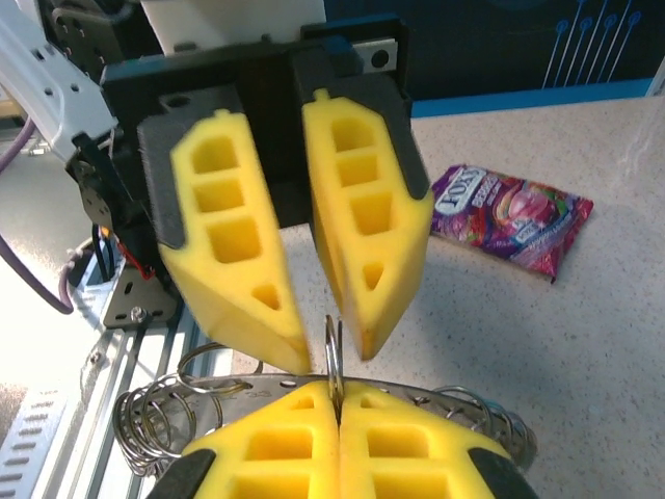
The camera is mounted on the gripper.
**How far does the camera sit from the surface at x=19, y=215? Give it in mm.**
516 mm or so.

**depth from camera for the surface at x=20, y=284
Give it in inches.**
I'd estimate 17.0 in.

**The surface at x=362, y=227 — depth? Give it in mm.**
Approximately 101 mm.

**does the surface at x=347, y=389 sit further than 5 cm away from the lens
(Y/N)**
Y

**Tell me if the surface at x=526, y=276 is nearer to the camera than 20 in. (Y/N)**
Y

